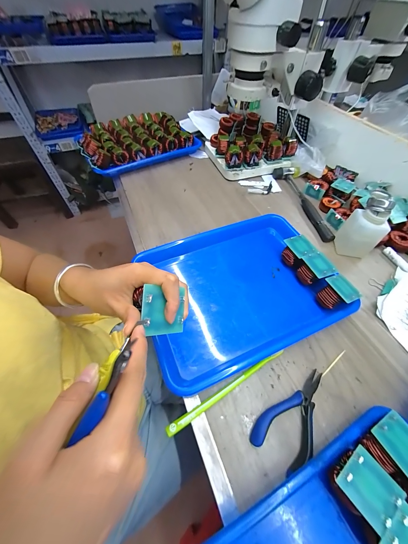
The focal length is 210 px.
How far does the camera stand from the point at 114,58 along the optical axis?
107.5 centimetres

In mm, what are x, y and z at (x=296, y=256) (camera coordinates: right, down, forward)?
(165, -27, 368)

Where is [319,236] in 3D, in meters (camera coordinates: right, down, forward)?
(0.257, -0.079, 0.458)

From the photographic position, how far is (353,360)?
30.8 centimetres

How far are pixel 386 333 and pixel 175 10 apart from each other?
1.976 m

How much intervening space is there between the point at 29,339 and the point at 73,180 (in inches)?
63.91

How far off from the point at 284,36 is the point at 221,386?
63.2 centimetres

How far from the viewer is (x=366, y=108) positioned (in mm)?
550

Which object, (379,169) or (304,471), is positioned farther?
(379,169)

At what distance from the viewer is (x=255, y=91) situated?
0.473m

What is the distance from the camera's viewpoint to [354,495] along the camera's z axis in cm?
19.3

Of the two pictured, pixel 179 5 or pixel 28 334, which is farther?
pixel 179 5

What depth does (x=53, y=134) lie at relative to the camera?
123.7 cm

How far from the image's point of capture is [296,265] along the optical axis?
38.8cm

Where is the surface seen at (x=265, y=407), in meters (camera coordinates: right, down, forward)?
(0.080, 0.177, 0.269)

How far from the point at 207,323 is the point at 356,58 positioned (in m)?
0.816

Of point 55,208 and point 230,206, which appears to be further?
point 55,208

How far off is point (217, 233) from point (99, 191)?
5.007ft

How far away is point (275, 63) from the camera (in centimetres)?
45.8

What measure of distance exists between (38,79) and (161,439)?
8.088 feet

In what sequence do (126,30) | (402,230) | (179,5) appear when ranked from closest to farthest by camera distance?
(402,230), (126,30), (179,5)

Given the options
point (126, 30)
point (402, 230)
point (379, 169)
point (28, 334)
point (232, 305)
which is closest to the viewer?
point (28, 334)

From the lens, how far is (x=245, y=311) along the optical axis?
344 millimetres
